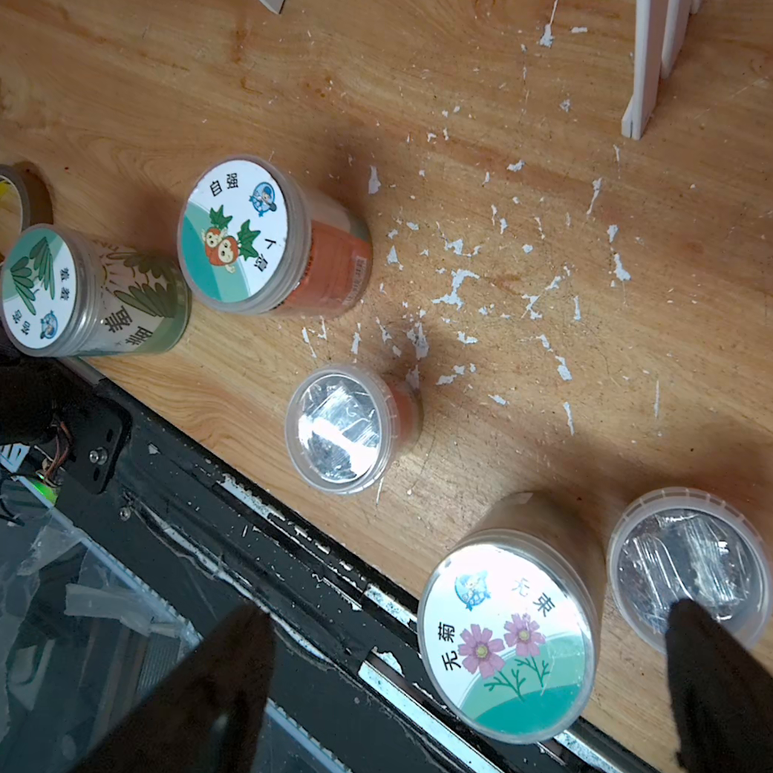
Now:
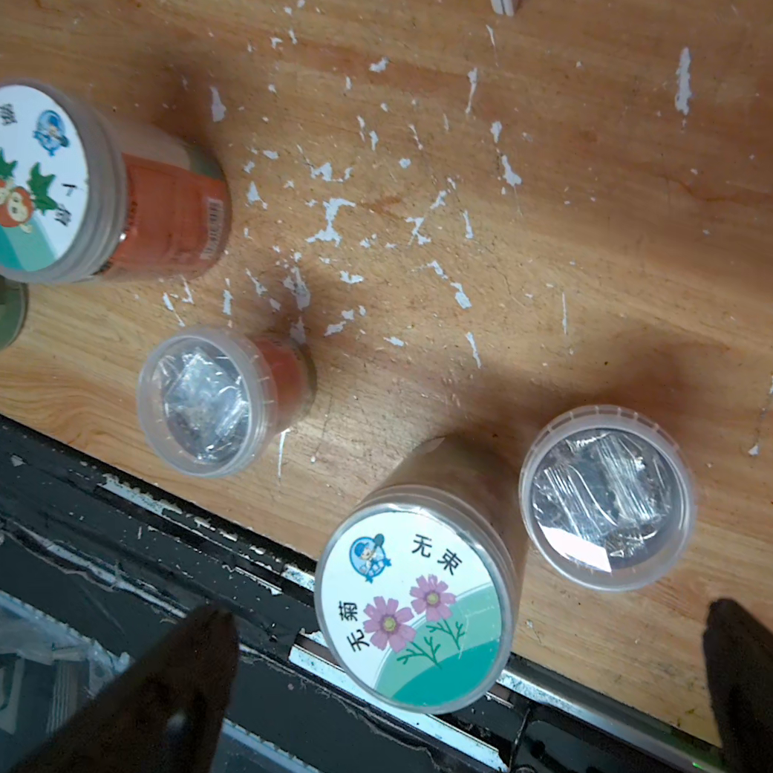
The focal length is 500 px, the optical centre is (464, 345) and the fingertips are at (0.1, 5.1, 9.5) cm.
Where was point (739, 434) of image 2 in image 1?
out of view
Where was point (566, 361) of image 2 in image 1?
[653, 442]
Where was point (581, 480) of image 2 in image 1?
[666, 554]
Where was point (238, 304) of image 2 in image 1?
[365, 346]
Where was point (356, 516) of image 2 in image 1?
[463, 549]
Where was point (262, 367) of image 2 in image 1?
[392, 406]
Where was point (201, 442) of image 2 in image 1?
[330, 462]
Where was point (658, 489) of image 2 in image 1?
[738, 575]
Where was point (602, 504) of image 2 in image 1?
[684, 579]
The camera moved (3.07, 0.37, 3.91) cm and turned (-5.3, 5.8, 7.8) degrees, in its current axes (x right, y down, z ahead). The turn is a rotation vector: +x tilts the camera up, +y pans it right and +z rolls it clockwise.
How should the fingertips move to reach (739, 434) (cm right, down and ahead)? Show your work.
Same point in image 1: out of view, so can't triangulate
Depth by eye ≈ 24.6 cm
Right of the camera ≈ 13.6 cm
Down from the camera ≈ 4.1 cm
Offset = (right, down, depth) - fingertips = (13.6, 4.1, 24.6) - (0.1, 5.1, 9.5) = (13.5, -1.0, 15.1) cm
Is that point where the fingertips would close? no
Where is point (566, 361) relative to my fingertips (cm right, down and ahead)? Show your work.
Same point in image 1: (653, 442)
Lens distortion: small
Corrected for the turn = (653, 442) rotated by (5.3, -5.8, -7.8) degrees = (603, 371)
Parallax in x = 603 - 566 = 37 px
Pixels from centre = 603 - 464 = 139 px
Depth = (focal length * move right - pixels from centre * move ahead) / parallax = (500 * 3.07 - 139 * 3.91) / 37 = (1535 - 543.49) / 37 = 991.51 / 37 = 26.8 cm
Right of the camera = (x - centre x) * depth / focal length = (566 - 464) * 26.8 / 500 = 5.5 cm
Down from the camera = (y - centre y) * depth / focal length = (361 - 345) * 26.8 / 500 = 0.9 cm
Offset = (right, down, depth) - fingertips = (5.5, 0.9, 26.8) - (0.1, 5.1, 9.5) = (5.4, -4.2, 17.3) cm
Is that point where the fingertips would close? no
